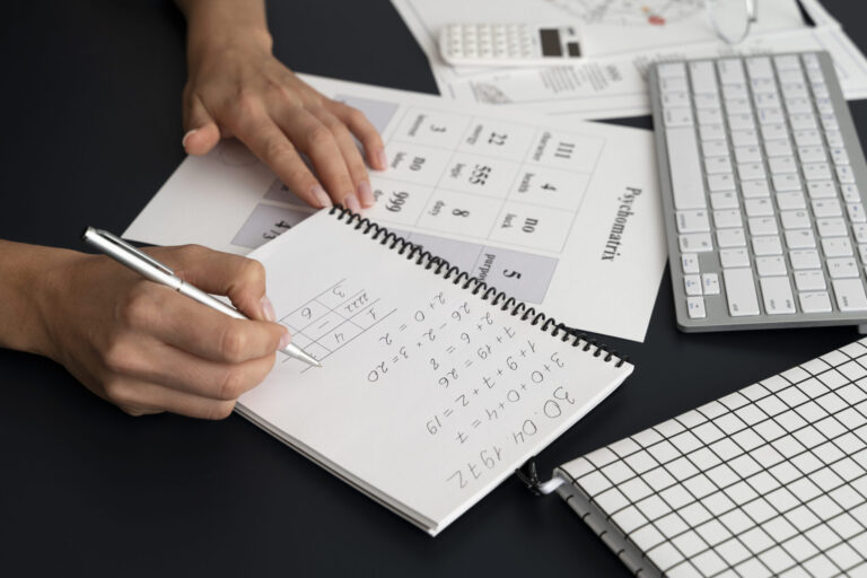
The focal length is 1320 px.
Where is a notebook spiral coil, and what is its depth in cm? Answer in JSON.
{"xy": [475, 285], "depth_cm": 72.8}
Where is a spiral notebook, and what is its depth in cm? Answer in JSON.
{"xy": [413, 368], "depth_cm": 68.6}
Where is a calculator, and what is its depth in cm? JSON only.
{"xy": [508, 44], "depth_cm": 93.4}
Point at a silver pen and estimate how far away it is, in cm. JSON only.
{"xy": [172, 279], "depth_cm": 64.9}
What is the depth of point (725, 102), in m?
0.85
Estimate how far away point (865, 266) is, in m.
0.73
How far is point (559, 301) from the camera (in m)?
0.74
